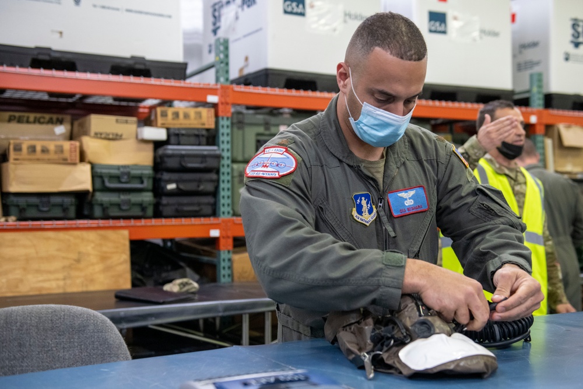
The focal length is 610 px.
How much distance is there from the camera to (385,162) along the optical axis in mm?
1679

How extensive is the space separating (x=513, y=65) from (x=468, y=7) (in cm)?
101

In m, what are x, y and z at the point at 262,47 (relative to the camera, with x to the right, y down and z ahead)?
(-0.20, -1.01, 4.15)

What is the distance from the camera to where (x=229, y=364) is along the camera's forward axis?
131 cm

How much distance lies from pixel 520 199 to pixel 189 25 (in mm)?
3775

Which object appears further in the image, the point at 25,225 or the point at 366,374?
the point at 25,225

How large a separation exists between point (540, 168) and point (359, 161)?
301 centimetres

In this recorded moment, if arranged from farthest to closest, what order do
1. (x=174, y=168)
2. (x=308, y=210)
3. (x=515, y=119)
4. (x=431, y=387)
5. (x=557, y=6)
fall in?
1. (x=557, y=6)
2. (x=174, y=168)
3. (x=515, y=119)
4. (x=308, y=210)
5. (x=431, y=387)

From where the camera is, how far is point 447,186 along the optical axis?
1732 mm

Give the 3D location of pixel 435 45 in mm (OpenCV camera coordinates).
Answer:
(1096, -1133, 4621)

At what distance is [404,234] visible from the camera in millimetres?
1629

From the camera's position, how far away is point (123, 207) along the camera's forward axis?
3803mm

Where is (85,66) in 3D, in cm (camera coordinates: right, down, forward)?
(-126, -79, 371)

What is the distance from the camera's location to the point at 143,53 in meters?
3.93

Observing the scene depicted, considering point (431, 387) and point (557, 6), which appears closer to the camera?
point (431, 387)

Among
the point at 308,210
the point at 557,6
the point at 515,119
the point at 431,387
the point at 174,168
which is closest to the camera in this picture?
the point at 431,387

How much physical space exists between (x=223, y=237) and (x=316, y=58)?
1.40 m

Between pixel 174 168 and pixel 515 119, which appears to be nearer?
pixel 515 119

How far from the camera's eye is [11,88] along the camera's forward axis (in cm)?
338

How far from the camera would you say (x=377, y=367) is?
49.1 inches

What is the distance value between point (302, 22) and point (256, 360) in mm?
3218

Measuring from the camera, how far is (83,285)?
11.7 feet

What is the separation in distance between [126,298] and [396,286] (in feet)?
7.47
